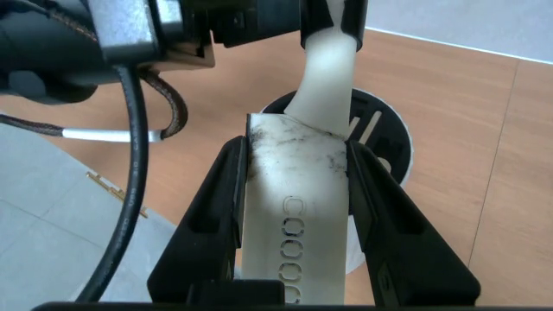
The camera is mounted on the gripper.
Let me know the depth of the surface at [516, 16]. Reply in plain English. Roughly 48.8 centimetres from the viewpoint.
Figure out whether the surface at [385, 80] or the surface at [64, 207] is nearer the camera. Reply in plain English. Closer: the surface at [385, 80]
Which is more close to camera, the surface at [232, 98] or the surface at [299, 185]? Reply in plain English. Pretty sure it's the surface at [299, 185].
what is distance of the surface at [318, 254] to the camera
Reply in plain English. 12.5 centimetres from the camera.
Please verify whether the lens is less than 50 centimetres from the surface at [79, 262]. No.
